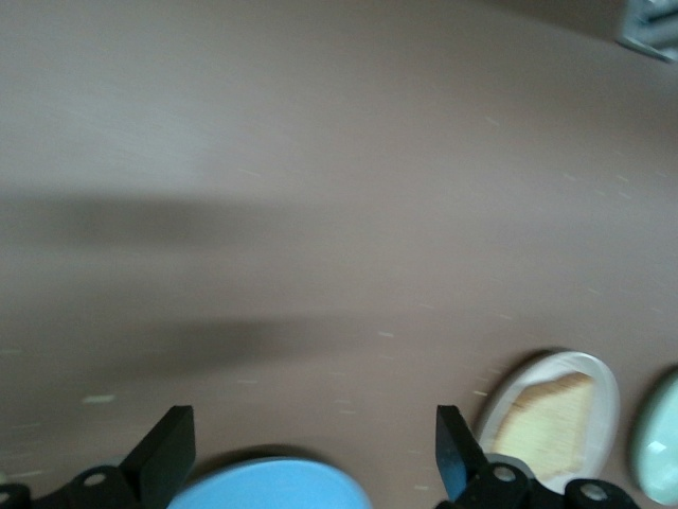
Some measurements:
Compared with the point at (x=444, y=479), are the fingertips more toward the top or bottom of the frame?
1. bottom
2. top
2.
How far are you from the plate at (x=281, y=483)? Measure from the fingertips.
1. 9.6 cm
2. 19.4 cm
2.
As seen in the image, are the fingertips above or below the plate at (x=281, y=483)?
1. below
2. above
2.
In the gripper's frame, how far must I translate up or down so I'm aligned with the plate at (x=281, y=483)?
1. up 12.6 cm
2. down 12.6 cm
2.
